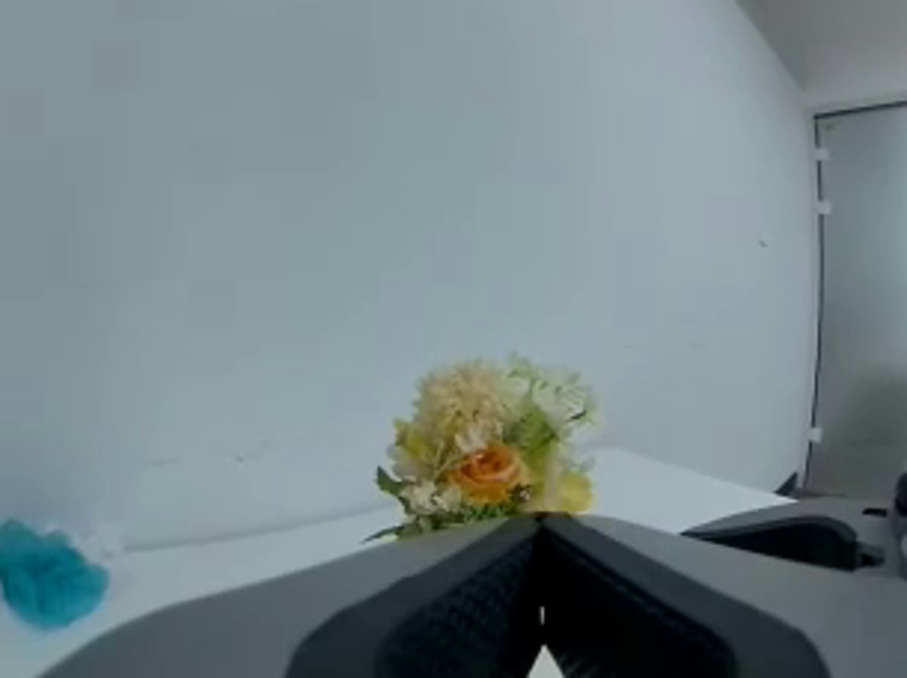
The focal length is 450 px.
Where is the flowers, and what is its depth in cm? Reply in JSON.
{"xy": [489, 438], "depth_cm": 23.3}
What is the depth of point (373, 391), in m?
0.649
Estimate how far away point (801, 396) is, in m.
1.898
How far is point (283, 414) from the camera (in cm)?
56.5
